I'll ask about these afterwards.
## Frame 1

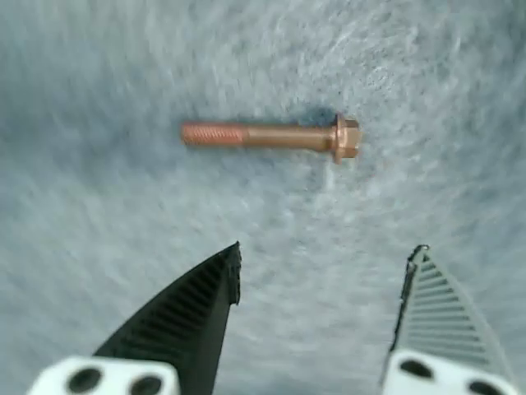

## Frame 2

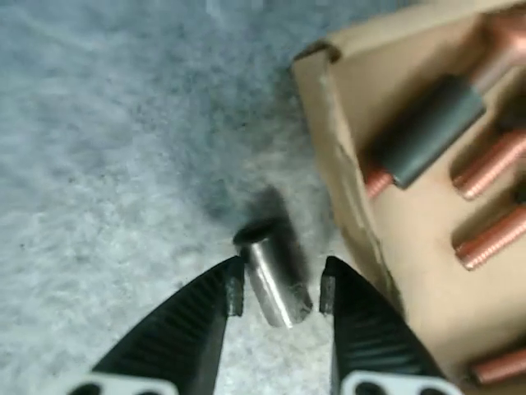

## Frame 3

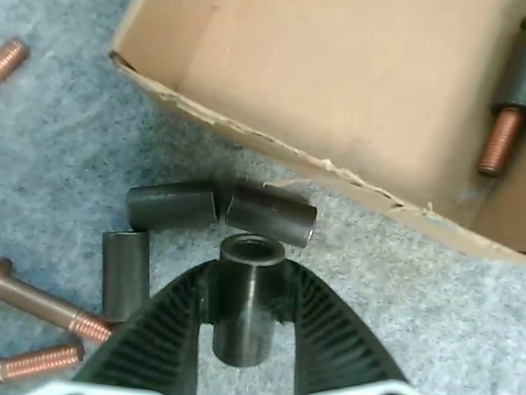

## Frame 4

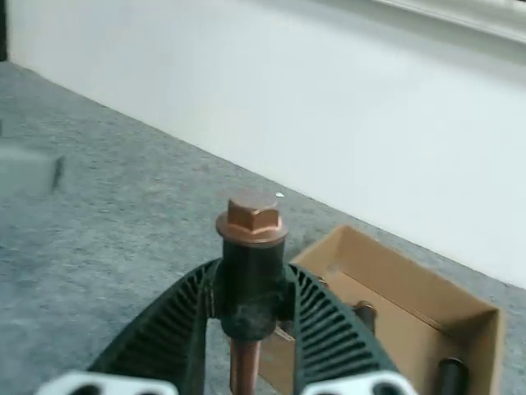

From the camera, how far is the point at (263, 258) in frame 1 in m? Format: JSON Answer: {"estimate_m": 0.182}
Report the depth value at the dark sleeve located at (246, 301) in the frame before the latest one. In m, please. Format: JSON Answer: {"estimate_m": 0.111}
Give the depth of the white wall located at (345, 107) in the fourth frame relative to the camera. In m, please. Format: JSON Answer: {"estimate_m": 0.454}
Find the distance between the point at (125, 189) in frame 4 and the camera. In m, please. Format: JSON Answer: {"estimate_m": 0.403}
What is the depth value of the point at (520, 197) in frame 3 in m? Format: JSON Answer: {"estimate_m": 0.149}
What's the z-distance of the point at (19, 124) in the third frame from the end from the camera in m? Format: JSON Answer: {"estimate_m": 0.117}
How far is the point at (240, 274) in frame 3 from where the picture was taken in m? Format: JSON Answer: {"estimate_m": 0.110}
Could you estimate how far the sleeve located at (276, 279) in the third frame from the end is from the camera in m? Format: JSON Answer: {"estimate_m": 0.121}
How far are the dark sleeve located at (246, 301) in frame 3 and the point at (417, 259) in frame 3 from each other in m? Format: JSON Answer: {"estimate_m": 0.094}
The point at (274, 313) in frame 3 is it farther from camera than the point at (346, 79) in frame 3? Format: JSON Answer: {"estimate": false}
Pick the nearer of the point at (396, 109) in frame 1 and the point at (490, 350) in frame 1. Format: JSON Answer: {"estimate": "point at (490, 350) in frame 1"}
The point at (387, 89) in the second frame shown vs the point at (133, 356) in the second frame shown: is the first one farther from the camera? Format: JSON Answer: {"estimate": true}
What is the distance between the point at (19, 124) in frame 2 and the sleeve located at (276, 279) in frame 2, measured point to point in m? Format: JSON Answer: {"estimate_m": 0.095}
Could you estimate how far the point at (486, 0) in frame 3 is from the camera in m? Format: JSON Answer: {"estimate_m": 0.178}
